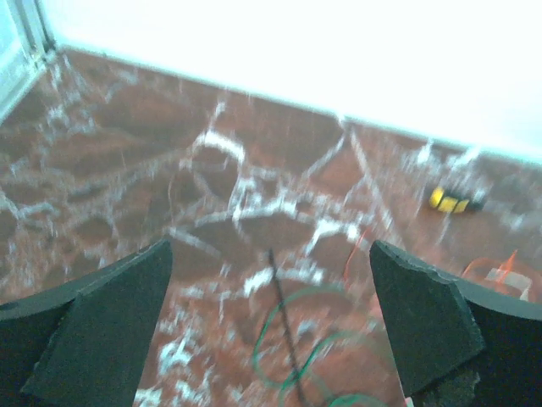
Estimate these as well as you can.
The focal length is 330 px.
> Please tell me whether the spot at (x=89, y=315) or the spot at (x=515, y=43) is farther from the camera. Tell me briefly.
The spot at (x=515, y=43) is more distant.
> Please tell me whether the spot at (x=279, y=209) or the spot at (x=201, y=356) is farther from the camera. Tell me briefly.
The spot at (x=279, y=209) is more distant.
> How far back from the lens is the spot at (x=253, y=43) (centimetres)? Tell me briefly.
The camera is 46.2 centimetres from the spot at (x=253, y=43).
> Q: distance between the spot at (x=253, y=43) and the spot at (x=201, y=356) (centimetres)? Tell me briefly.
Around 40.0 centimetres.
> Camera-to-spot at (x=501, y=218) range (centimetres)? Tell me briefly.
Depth: 48.0 centimetres.
> What is the distance between the camera and the spot at (x=434, y=164) (centimetres)? Tell me briefly.
I'd estimate 51.2 centimetres.
